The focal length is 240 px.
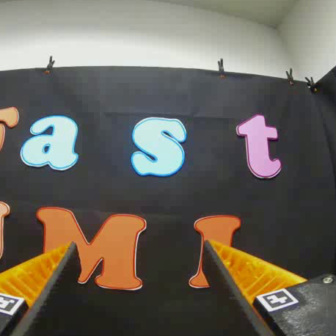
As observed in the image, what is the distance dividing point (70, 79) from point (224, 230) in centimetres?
85.9

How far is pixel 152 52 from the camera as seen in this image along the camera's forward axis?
6.459 feet

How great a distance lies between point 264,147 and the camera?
0.80 m

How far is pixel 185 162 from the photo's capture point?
0.76 meters

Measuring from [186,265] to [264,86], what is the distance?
0.84 metres

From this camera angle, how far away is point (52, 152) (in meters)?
0.74

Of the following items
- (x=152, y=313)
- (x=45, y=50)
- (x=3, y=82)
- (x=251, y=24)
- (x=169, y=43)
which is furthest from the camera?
(x=251, y=24)

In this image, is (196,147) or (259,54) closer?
(196,147)

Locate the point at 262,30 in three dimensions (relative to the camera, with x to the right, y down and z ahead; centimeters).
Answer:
(126.6, -193.6, 241.1)

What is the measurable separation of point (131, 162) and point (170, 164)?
4.78 inches

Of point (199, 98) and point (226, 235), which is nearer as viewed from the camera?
point (226, 235)

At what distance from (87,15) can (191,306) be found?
2.84 meters

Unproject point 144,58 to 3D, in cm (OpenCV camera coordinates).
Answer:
(-18.8, -111.7, 193.1)

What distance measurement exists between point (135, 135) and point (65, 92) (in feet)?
1.20

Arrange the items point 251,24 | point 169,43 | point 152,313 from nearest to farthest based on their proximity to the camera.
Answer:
point 152,313, point 169,43, point 251,24

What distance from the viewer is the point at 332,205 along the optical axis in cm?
74.8

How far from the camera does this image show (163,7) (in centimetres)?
219.9

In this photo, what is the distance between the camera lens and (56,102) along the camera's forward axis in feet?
2.68

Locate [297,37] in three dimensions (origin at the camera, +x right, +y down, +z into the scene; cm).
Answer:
(159.5, -168.6, 213.0)

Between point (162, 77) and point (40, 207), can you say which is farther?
point (162, 77)

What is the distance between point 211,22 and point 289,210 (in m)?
2.58

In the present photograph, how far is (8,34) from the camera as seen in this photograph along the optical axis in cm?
169.2

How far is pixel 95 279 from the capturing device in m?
0.61
